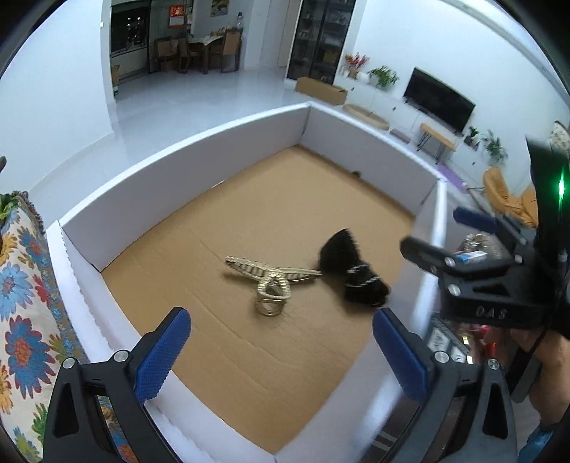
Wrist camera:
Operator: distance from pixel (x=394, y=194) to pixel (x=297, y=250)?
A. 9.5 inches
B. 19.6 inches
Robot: A
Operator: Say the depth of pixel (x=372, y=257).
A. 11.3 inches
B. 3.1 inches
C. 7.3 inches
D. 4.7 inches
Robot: A
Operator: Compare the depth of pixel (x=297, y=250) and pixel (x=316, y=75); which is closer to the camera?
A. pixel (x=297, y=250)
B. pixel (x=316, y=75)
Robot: A
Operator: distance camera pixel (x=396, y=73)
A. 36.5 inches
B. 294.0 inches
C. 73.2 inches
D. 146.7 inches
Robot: C
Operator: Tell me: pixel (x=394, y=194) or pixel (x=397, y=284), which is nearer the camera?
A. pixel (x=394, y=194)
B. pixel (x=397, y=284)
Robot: B
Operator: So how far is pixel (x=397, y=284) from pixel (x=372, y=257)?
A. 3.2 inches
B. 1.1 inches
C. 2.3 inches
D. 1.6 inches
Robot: C
